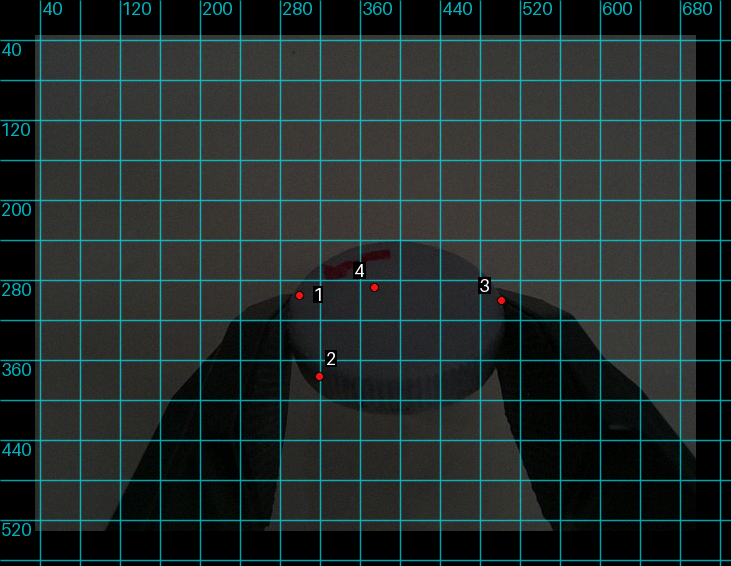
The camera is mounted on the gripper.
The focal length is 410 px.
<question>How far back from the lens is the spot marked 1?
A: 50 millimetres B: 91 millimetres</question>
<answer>B</answer>
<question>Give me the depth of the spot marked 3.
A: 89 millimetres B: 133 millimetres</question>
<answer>A</answer>
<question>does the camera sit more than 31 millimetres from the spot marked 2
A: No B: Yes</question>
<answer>B</answer>
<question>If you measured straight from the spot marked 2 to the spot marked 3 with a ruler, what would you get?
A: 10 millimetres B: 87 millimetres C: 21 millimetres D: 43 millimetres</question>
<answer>D</answer>
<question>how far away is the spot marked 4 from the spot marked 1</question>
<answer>17 millimetres.</answer>
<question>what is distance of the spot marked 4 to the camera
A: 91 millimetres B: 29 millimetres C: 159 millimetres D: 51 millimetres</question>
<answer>A</answer>
